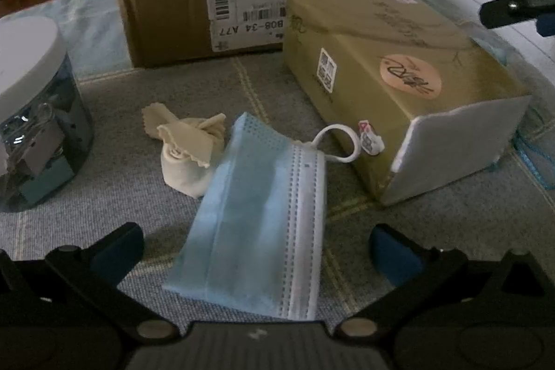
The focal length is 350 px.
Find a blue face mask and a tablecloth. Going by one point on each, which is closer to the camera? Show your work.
Blue face mask: pixel (261, 218), depth ~ 13.1 cm
Tablecloth: pixel (75, 232), depth ~ 15.1 cm
Depths: 13.1 < 15.1
Closer to the camera: blue face mask
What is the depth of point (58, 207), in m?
0.161
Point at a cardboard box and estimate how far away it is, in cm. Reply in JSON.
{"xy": [173, 18], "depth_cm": 21.5}
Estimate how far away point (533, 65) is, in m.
0.267
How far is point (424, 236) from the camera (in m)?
0.149
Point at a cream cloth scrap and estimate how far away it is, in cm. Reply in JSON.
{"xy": [187, 149], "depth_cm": 14.0}
